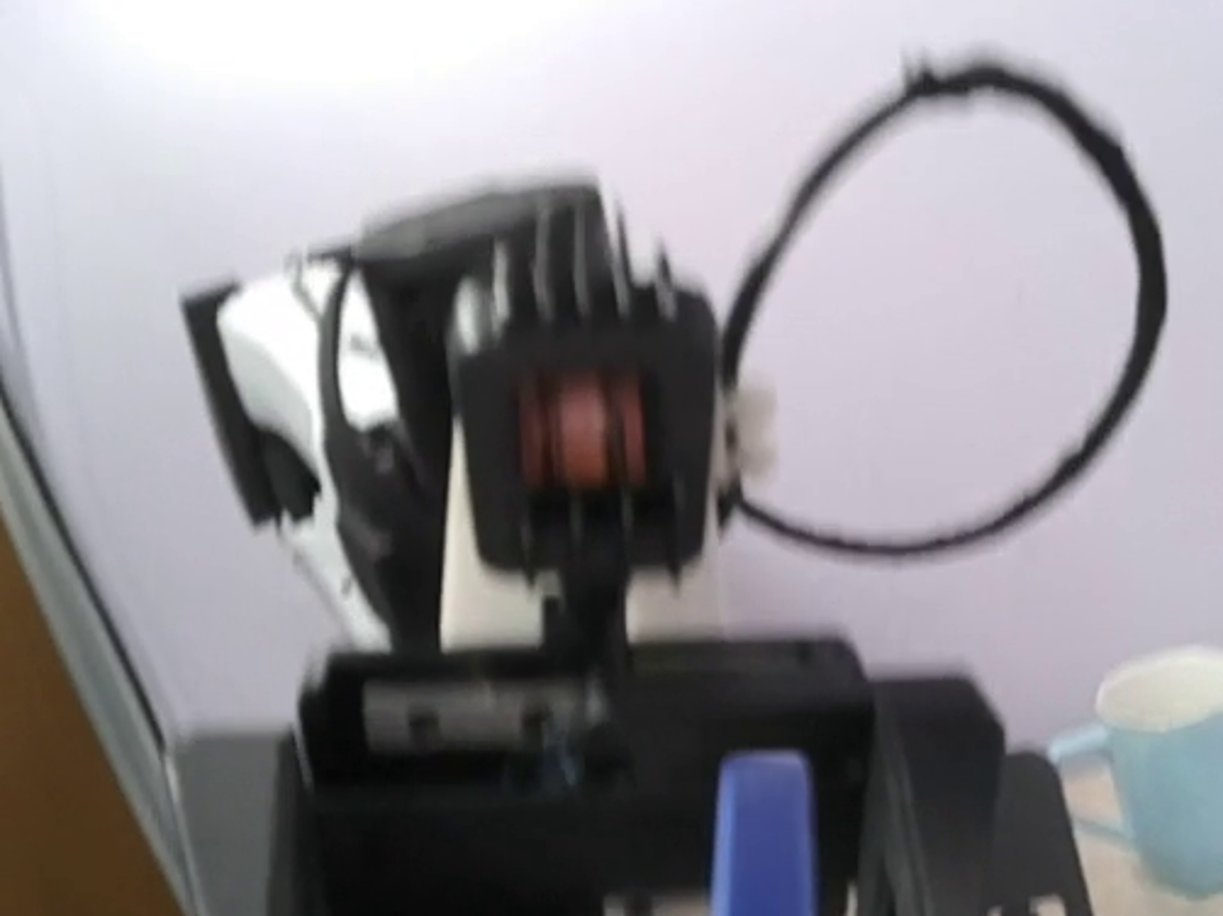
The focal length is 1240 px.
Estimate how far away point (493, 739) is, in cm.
20.7
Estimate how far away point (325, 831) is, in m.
0.202
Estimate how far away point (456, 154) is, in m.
0.687
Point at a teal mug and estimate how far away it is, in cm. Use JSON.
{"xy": [1177, 736], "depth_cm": 59.4}
